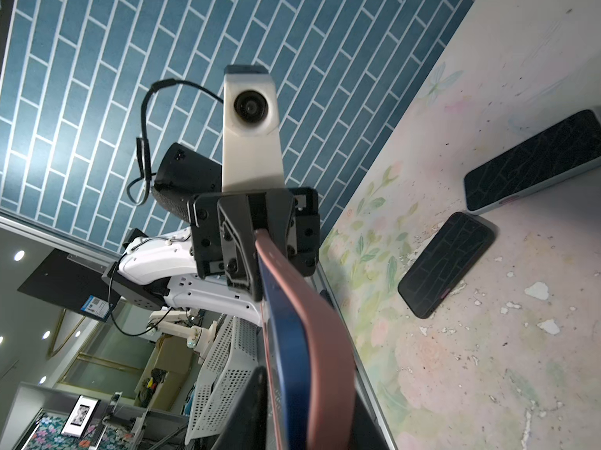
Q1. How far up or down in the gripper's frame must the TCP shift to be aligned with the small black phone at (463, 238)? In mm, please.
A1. down: 92 millimetres

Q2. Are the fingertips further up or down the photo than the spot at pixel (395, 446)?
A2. up

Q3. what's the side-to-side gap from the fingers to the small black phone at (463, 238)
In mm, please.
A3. right: 241 millimetres

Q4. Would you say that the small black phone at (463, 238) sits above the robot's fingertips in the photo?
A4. yes

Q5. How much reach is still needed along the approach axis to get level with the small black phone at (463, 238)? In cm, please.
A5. around 26.0 centimetres

